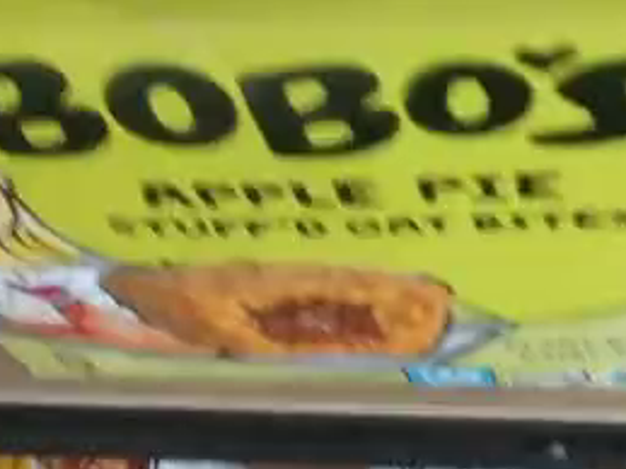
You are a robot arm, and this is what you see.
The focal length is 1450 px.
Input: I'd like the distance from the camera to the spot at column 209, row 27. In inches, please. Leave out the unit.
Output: 7.5
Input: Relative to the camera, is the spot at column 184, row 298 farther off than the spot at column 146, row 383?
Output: No.
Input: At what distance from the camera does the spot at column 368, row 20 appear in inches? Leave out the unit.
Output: 7.4
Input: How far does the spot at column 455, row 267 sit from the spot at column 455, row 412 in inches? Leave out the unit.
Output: 3.2
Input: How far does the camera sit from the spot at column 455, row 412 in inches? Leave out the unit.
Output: 12.8
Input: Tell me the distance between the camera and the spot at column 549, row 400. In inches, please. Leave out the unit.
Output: 12.5
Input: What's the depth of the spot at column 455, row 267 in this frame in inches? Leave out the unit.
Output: 9.9
